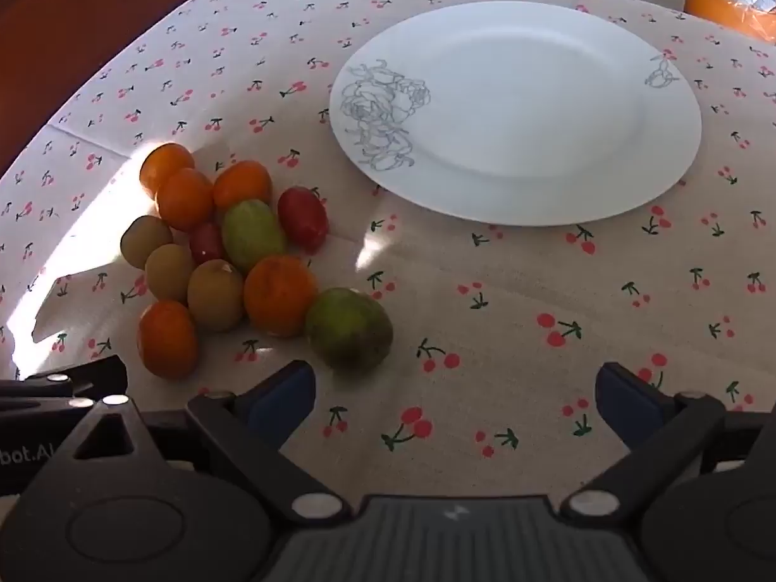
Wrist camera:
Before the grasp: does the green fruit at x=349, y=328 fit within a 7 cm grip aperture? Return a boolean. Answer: True
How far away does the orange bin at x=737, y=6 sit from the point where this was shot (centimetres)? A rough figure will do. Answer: 54 cm
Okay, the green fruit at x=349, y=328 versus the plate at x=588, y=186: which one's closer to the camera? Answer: The green fruit
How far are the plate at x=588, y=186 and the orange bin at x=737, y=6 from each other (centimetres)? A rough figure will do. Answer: 60 cm
